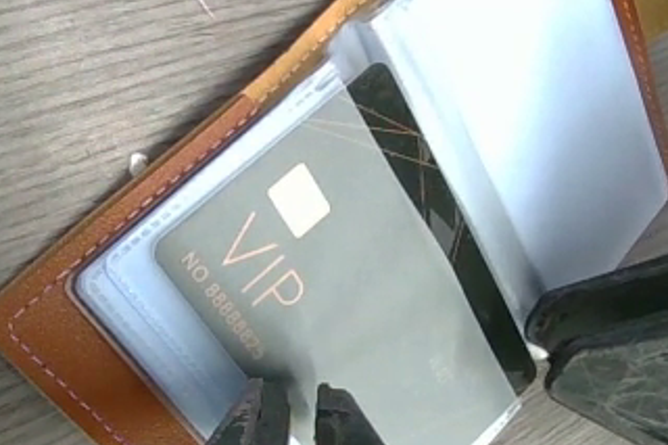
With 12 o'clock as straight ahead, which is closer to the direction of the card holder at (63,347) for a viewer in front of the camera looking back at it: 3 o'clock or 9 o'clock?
3 o'clock
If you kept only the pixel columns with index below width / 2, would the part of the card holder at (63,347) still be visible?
yes
